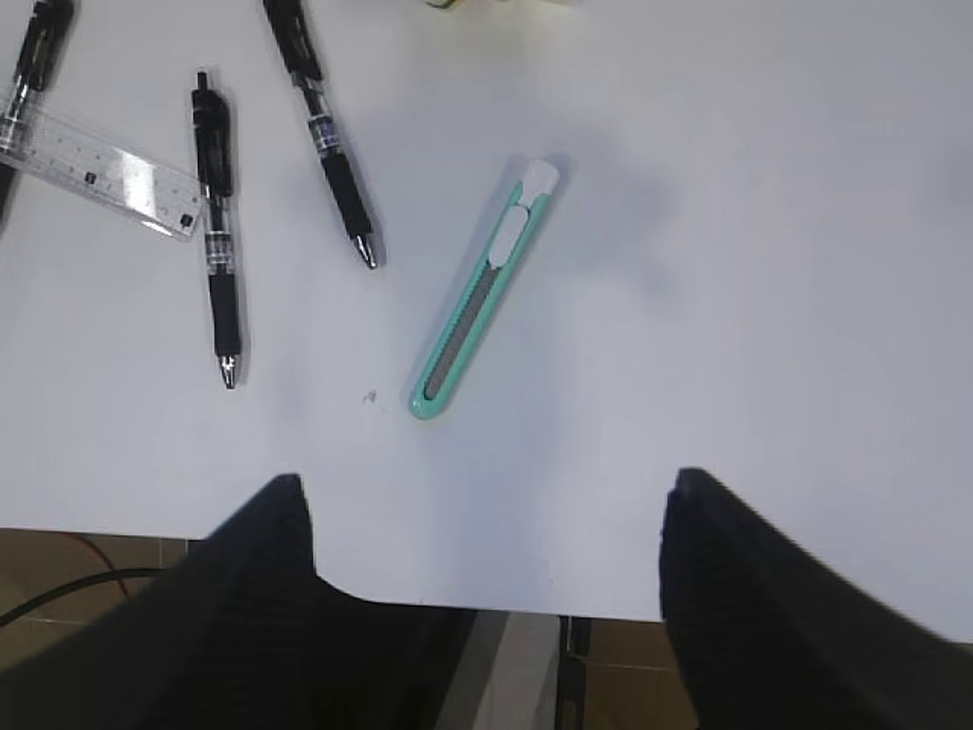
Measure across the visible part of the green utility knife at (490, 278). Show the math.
True size ≈ 12.7 cm
Edge pixels: (421, 417), (548, 163)
Apparent size = √((548 - 421)² + (417 - 163)²) = 284 px
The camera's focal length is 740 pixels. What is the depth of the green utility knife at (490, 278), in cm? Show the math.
Distance = focal length × true size / apparent size = 740 × 12.7 / 284 = 33.1 cm
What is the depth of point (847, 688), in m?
0.065
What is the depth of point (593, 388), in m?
0.336
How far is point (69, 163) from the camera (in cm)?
36.5
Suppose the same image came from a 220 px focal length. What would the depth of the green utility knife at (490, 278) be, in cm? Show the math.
Distance = focal length × true size / apparent size = 220 × 12.7 / 284 = 9.8 cm
